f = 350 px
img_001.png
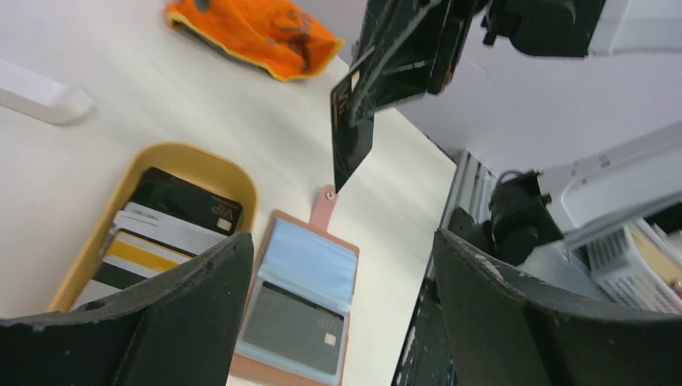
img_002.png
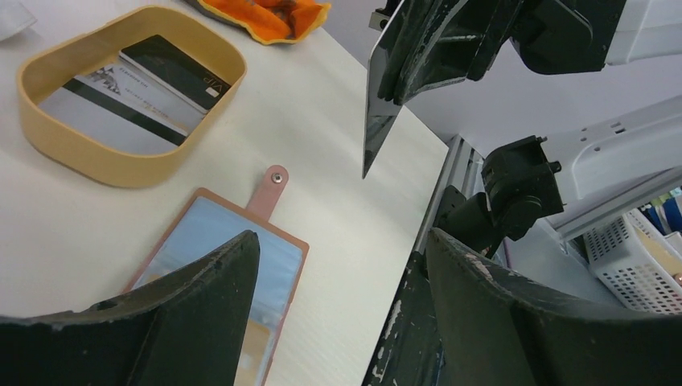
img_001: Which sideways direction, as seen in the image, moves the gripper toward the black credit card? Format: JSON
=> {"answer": "left"}
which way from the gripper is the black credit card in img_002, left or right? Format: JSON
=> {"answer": "left"}
